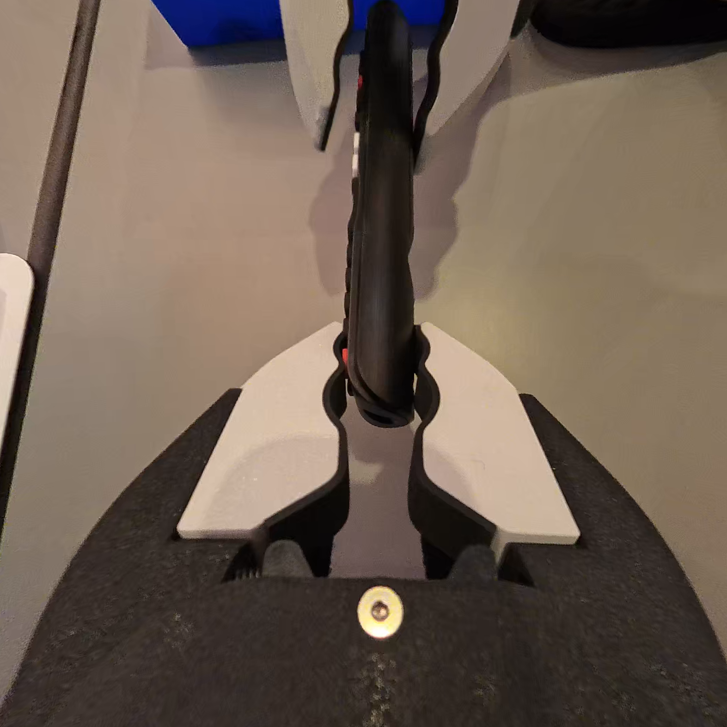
### Quick one: depth of the grey table located at (613, 243)? Answer in cm. Roughly is fine. Say it as you would aloud.
twenty-six centimetres

### what is distance of the remote located at (380, 243) to the camera
Answer in cm. Roughly is fine. Say it as you would aloud.
eleven centimetres

### I want to know how far point (255, 355) is from the camera. Answer in cm. Roughly is fine. Say it as you would aloud.
twenty-eight centimetres

### Which lies at the greater depth: point (20, 451) or point (265, 547)?
point (20, 451)

### Which has the larger distance to the camera, point (244, 276) or point (196, 509)?
point (244, 276)

